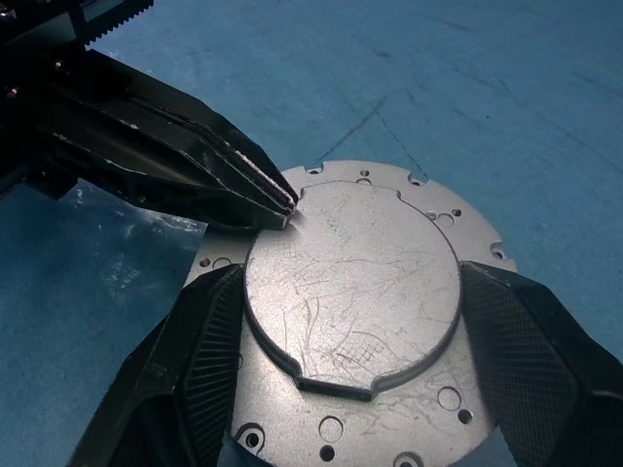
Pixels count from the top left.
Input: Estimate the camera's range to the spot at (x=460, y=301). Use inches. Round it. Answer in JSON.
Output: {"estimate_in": 4}
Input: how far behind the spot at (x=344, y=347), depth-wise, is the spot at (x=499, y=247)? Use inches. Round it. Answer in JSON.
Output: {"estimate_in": 1}
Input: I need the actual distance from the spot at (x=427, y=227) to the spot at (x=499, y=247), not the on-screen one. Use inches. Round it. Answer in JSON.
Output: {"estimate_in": 1}
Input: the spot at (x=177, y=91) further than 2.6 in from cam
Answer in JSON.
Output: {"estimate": true}
